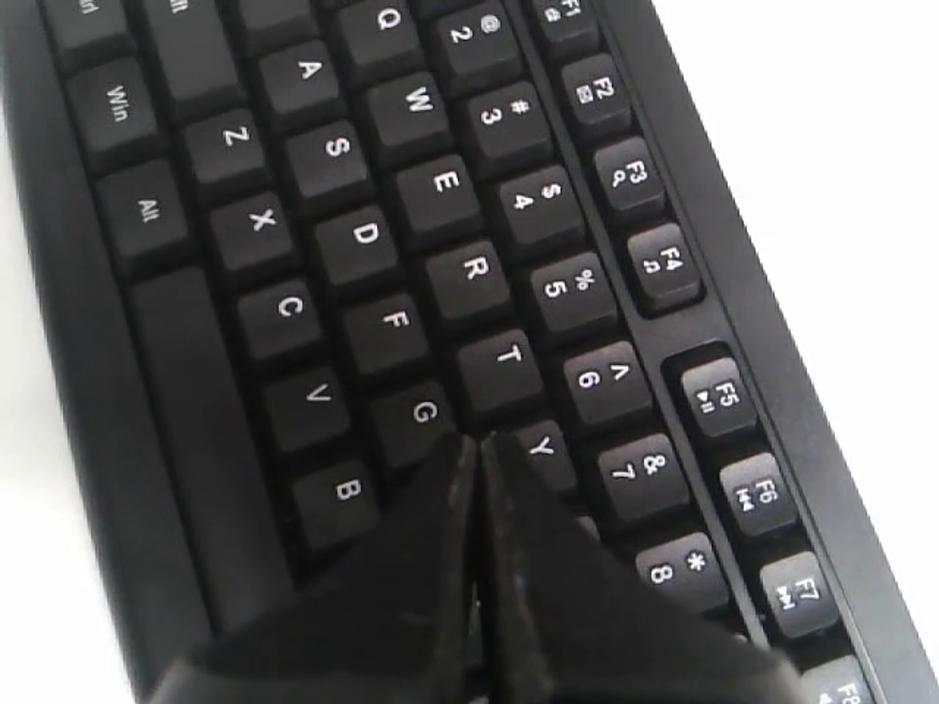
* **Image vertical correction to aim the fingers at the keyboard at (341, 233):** up
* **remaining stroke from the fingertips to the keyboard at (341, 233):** 43 millimeters
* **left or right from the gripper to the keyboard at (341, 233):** left
